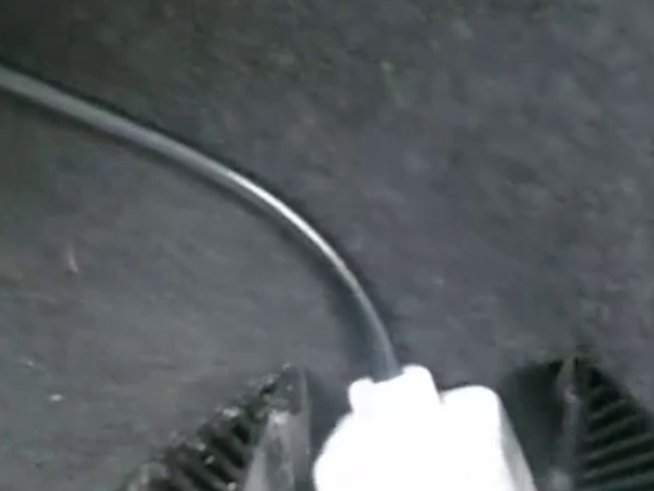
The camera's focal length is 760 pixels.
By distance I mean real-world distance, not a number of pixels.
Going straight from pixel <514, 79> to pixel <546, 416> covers 0.057 meters.
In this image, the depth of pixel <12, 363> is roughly 0.125 meters.
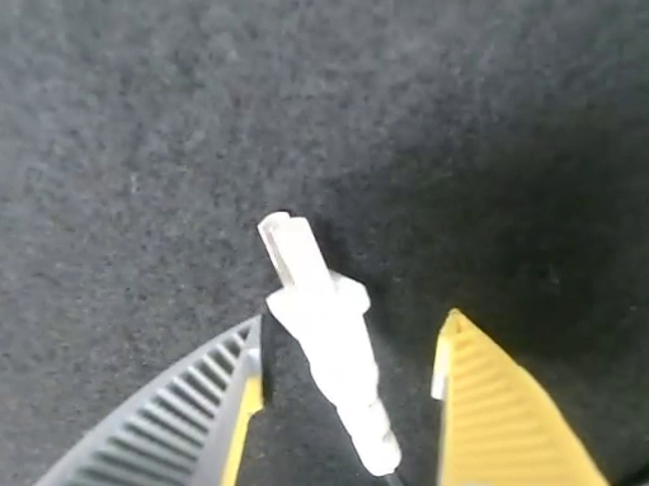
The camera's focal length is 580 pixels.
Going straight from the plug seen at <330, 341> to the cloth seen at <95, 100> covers 0.062 meters.
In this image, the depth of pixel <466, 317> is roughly 0.123 meters.
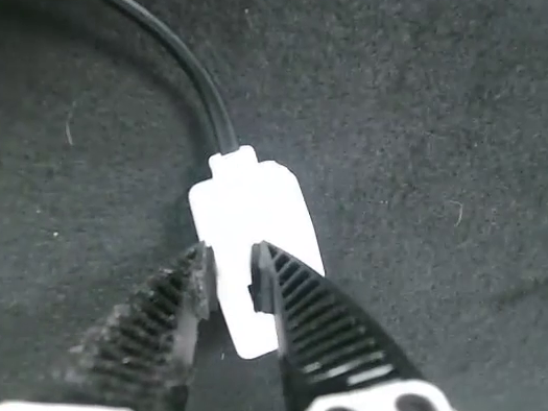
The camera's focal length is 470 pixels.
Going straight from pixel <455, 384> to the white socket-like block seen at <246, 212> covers 0.114 meters.
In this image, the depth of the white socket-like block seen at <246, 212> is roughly 0.123 meters.
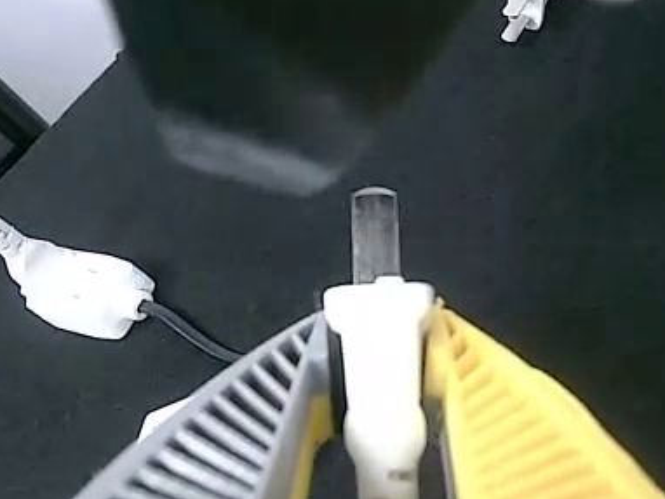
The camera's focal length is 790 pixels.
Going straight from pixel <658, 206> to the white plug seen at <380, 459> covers 0.159 meters.
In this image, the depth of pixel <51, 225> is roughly 0.409 meters.
